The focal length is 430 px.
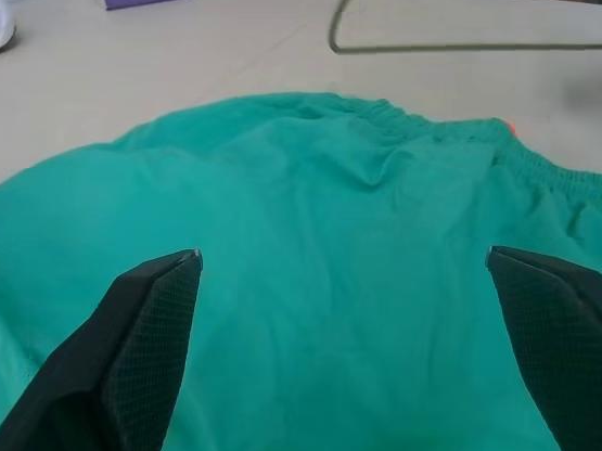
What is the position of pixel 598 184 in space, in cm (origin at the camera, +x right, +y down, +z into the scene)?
(17.2, -2.4, 24.2)

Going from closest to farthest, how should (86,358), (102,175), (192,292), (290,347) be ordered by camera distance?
(86,358) < (192,292) < (290,347) < (102,175)

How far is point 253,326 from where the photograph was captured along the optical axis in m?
0.18

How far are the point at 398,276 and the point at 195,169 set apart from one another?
4.63 inches

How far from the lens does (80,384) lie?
0.06 metres

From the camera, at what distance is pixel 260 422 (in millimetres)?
154

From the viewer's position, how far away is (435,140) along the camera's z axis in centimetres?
25.6

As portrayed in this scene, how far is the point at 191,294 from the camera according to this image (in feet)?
0.32

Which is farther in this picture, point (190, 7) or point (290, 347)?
point (190, 7)

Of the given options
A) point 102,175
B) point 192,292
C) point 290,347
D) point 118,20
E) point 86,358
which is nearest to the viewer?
point 86,358

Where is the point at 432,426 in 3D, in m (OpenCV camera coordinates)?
(0.045, 0.069, 0.145)

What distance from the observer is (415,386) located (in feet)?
0.51

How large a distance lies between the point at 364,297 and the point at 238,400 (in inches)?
2.61

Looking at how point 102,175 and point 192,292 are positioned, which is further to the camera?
point 102,175

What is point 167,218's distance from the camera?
0.21m

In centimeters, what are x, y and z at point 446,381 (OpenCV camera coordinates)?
(5.3, 5.7, 15.6)

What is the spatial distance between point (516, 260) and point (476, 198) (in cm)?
13.0

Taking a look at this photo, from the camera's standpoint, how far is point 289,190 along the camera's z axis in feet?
0.74

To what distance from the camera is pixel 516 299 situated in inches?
3.54

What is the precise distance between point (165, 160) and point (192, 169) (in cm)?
2.0

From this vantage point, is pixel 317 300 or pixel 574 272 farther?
pixel 317 300

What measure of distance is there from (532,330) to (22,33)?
59.9 centimetres

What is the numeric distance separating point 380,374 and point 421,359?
0.02m
